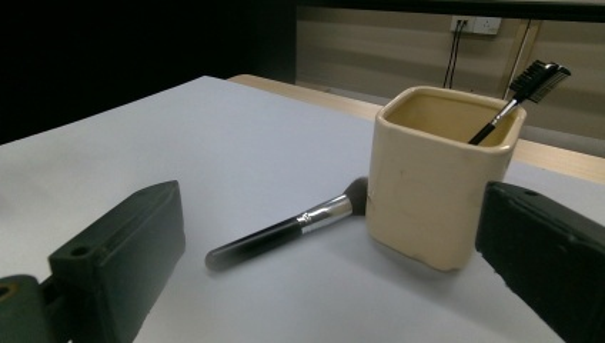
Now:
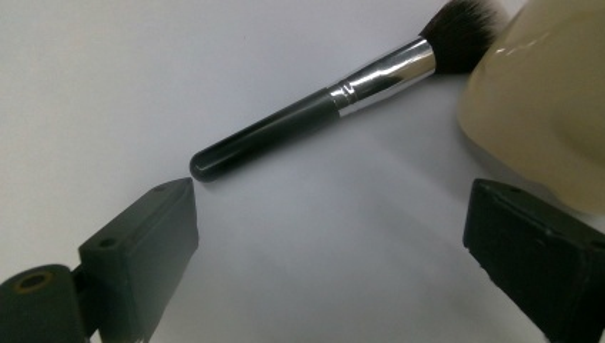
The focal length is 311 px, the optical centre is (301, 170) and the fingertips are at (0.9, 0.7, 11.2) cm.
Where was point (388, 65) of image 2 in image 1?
[327, 206]
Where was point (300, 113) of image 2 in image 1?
[279, 230]
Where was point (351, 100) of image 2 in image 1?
[308, 223]
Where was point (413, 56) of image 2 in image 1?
[339, 202]
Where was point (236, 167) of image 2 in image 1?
[234, 262]
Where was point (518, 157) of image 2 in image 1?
[398, 239]
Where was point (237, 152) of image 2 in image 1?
[238, 249]
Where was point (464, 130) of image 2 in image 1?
[373, 236]
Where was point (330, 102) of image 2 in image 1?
[297, 224]
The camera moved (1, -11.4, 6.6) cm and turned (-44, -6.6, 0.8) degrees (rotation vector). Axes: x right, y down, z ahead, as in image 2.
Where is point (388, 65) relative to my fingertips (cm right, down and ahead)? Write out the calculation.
In image 1: (327, 206)
Lens distortion: small
Without the rotation = (327, 206) rotated by (44, 6.6, -0.8) degrees = (376, -71)
Disparity in y = -71 - 65 = -136 px
Pixels from centre = -71 - 170 = -241 px
Depth = (focal length * move down - pixels from centre * move ahead) / disparity = (311 * (-11.4) - (-241) * 6.6) / (-136) = (-3545.4 - (-1590.6)) / (-136) = -1954.8 / (-136) = 14.4 cm
Right of the camera = (x - centre x) * depth / focal length = (388 - 301) * 14.4 / 311 = 4.0 cm
Down from the camera = (y - centre y) * depth / focal length = (65 - 170) * 14.4 / 311 = -4.9 cm
From the fingertips = (right, down, depth) - fingertips = (4.0, -4.9, 14.4) - (0.9, 0.7, 11.2) = (3.1, -5.6, 3.2) cm
If I closed now, would that point be between the fingertips? no
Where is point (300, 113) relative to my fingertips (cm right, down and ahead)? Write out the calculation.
In image 1: (279, 230)
Lens distortion: small
Without the rotation = (279, 230) rotated by (44, 6.6, -0.8) degrees = (315, -33)
Disparity in y = -33 - 113 = -146 px
Pixels from centre = -33 - 170 = -203 px
Depth = (focal length * move down - pixels from centre * move ahead) / disparity = (311 * (-11.4) - (-203) * 6.6) / (-146) = (-3545.4 - (-1339.8)) / (-146) = -2205.6 / (-146) = 15.1 cm
Right of the camera = (x - centre x) * depth / focal length = (300 - 301) * 15.1 / 311 = 0.0 cm
Down from the camera = (y - centre y) * depth / focal length = (113 - 170) * 15.1 / 311 = -2.8 cm
From the fingertips = (right, down, depth) - fingertips = (0.0, -2.8, 15.1) - (0.9, 0.7, 11.2) = (-0.9, -3.5, 3.9) cm
If I closed now, would that point be between the fingertips? no
